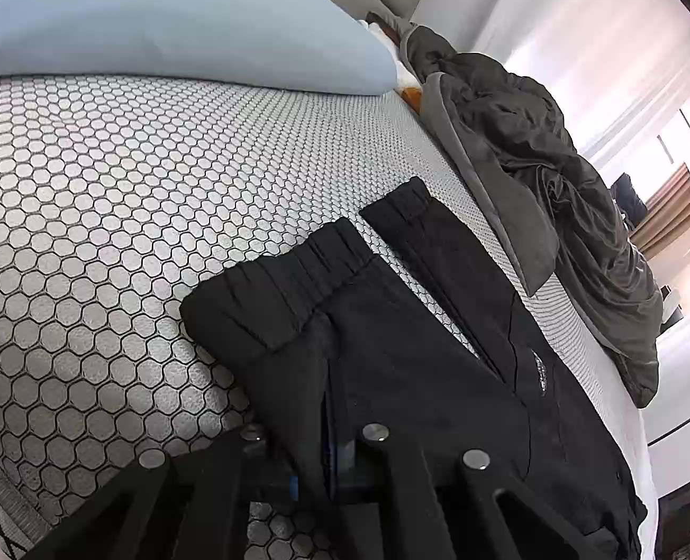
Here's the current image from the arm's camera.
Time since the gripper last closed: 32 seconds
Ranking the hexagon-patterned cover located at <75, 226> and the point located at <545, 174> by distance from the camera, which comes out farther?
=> The point located at <545, 174>.
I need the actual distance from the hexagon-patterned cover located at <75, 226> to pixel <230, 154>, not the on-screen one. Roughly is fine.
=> 11 cm.
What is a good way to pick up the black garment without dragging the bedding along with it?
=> Pinch only a fold of the garment's fabric and lift it gently straight up.
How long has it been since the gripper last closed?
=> It has been 32 seconds since the gripper last closed.
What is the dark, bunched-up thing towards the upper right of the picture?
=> It is a crumpled heap of dark grey fabric that looks padded, like a quilt.
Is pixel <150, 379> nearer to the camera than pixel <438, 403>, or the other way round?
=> Pixel <150, 379>.
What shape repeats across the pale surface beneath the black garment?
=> Hexagons outlined in dark lines repeat across the surface, like a honeycomb.
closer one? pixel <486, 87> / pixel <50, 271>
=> Pixel <50, 271>.
